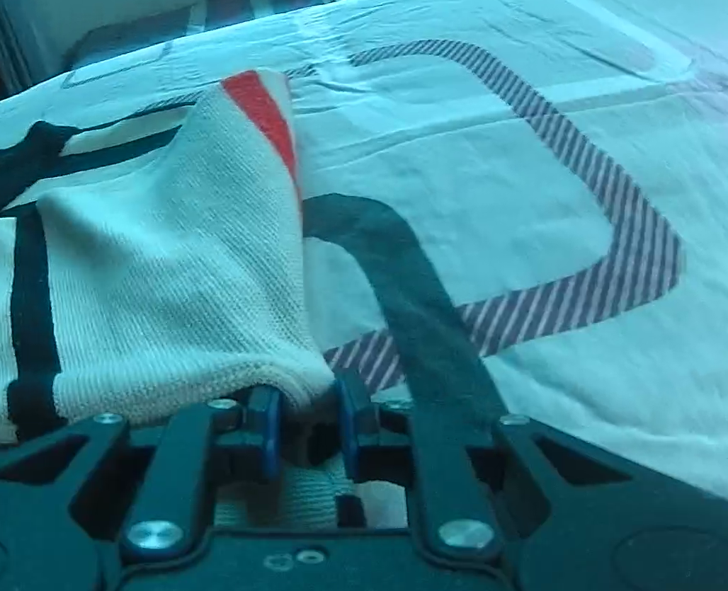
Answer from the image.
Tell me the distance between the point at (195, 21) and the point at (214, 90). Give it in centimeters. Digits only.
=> 139.5
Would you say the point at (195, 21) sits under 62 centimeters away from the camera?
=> Nope
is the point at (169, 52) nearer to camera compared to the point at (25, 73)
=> Yep
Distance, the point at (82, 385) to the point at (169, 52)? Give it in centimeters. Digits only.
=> 35.4
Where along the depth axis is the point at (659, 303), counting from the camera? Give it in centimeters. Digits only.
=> 16.9
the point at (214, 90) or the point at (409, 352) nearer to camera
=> point at (409, 352)
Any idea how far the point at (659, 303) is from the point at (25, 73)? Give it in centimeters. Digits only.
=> 190.9
